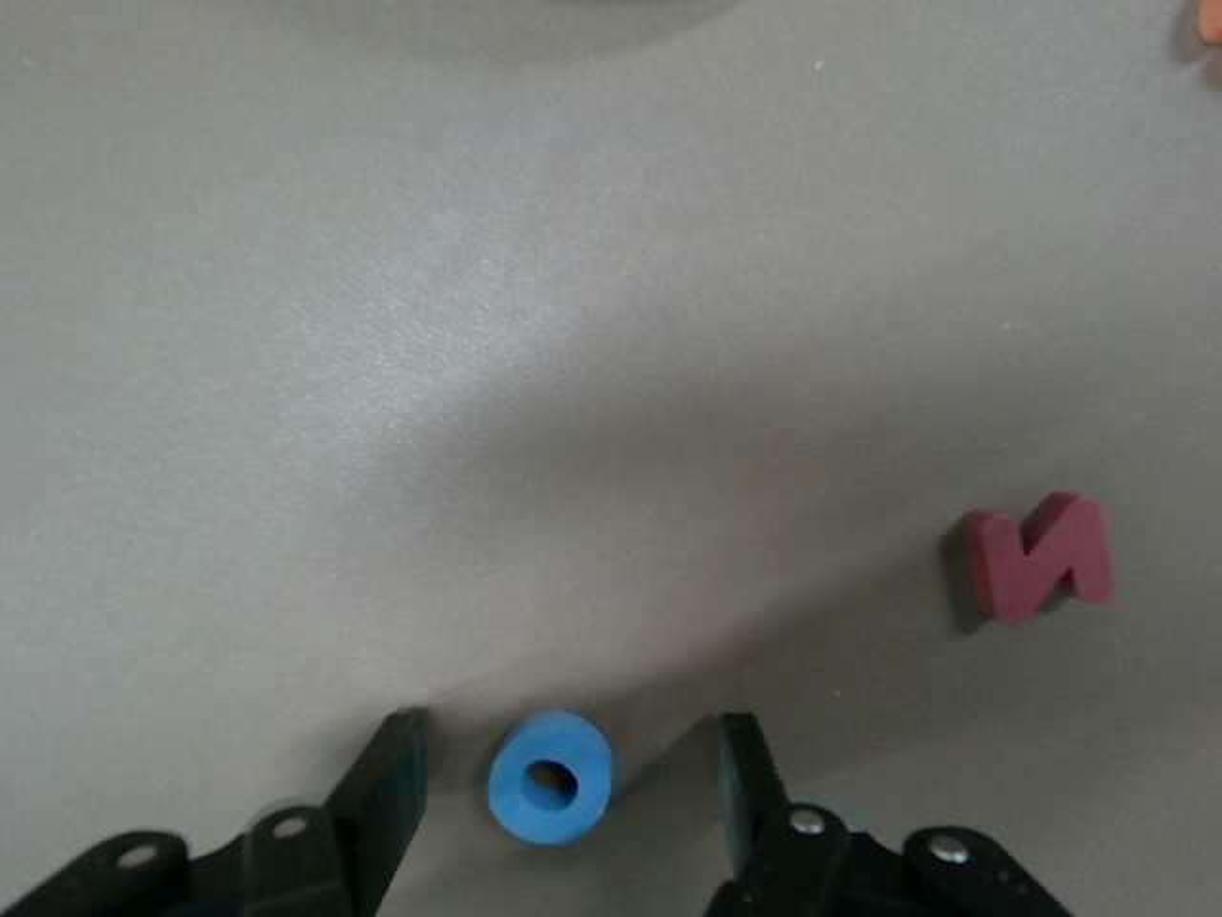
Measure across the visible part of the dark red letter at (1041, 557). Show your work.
True size ≈ 2.7 cm
Edge pixels: (968, 574), (1107, 542)
Apparent size = √((1107 - 968)² + (574 - 542)²) = 143 px
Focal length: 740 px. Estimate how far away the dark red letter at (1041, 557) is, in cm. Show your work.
Distance = focal length × true size / apparent size = 740 × 2.7 / 143 = 14.0 cm
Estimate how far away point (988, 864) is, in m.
0.10
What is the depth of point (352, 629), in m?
0.15
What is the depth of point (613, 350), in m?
0.15
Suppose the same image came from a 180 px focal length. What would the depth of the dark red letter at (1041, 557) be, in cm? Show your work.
Distance = focal length × true size / apparent size = 180 × 2.7 / 143 = 3.4 cm
